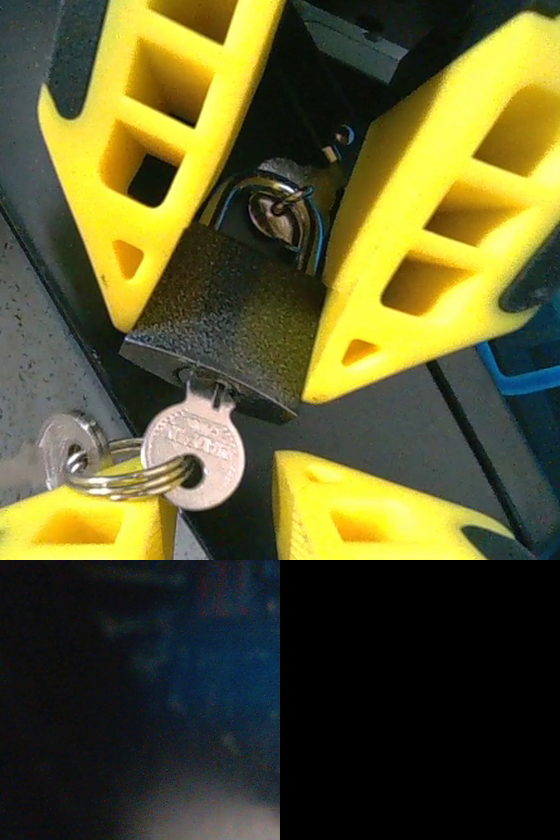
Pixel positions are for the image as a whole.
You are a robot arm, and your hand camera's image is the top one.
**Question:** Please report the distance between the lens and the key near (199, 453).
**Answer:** Roughly 7.9 cm.

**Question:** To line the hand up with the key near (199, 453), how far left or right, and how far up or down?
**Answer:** Go 0.4 cm left and 1.4 cm up.

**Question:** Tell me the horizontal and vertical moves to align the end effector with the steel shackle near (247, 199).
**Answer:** Jog 0.4 cm right and 4.4 cm up.

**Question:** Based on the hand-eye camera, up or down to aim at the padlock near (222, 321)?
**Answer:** Nudge it up.

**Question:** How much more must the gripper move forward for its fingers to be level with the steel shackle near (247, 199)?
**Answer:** 3.2 cm more.

